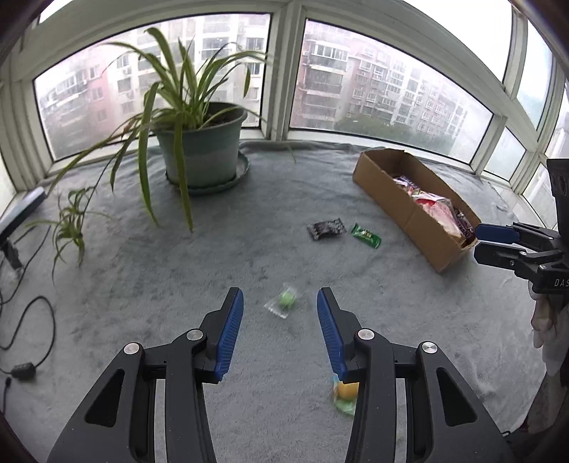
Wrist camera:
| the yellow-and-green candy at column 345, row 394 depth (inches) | 6.2 |
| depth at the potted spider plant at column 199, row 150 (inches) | 10.5 |
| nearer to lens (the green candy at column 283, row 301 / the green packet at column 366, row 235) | green candy |
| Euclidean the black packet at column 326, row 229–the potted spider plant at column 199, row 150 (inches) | 8.1 |
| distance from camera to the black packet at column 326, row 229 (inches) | 11.8 |
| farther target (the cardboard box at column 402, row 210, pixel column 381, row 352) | cardboard box at column 402, row 210 |
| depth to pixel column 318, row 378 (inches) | 7.0 |
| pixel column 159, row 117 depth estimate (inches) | 8.7 |
